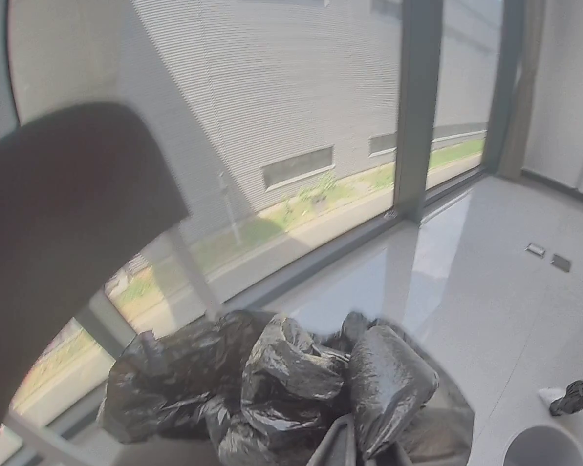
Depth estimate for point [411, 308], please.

Roughly 864 millimetres

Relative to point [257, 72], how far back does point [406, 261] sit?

Roughly 367 millimetres

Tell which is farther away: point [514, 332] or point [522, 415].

Point [514, 332]

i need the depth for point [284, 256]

Roughly 1052 millimetres

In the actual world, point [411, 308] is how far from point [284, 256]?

Roughly 555 millimetres

